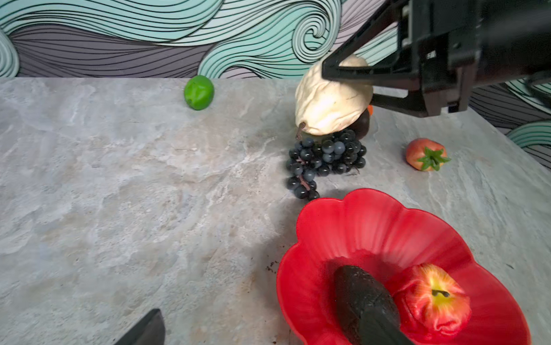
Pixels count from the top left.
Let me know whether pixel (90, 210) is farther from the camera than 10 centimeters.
yes

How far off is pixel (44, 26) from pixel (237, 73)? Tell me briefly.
36.1 centimeters

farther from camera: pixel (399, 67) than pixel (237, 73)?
no

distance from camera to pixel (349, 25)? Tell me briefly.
It's roughly 57.0 centimeters from the lens.

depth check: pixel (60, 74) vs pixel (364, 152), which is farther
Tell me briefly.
Pixel (60, 74) is further away.

